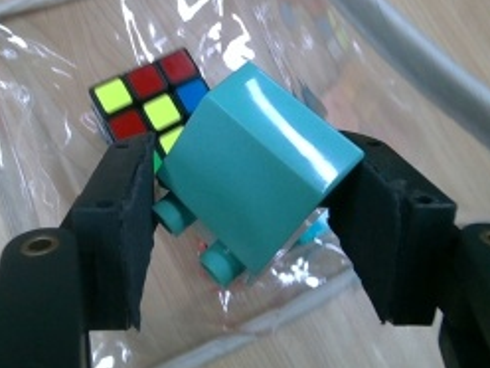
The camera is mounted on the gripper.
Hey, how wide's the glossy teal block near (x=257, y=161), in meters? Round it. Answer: Roughly 0.03 meters.
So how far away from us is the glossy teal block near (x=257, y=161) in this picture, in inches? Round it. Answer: Estimated at 3 inches.
